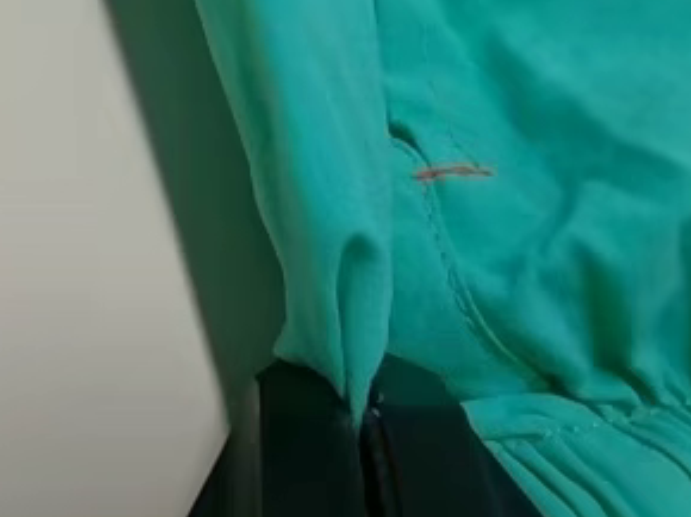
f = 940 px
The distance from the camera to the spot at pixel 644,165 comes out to 0.114 meters.
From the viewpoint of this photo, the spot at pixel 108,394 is 0.097 meters away.
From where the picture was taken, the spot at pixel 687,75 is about 0.122 meters away.
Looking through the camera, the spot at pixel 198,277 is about 0.108 meters away.
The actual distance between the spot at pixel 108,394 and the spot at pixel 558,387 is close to 0.049 meters.
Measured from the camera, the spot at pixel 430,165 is 0.110 meters away.
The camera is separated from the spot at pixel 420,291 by 0.102 meters.
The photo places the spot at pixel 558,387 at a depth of 0.106 meters.
